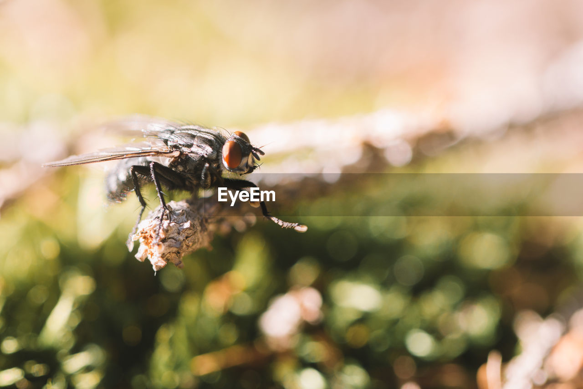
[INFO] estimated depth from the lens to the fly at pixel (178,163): 3 centimetres.
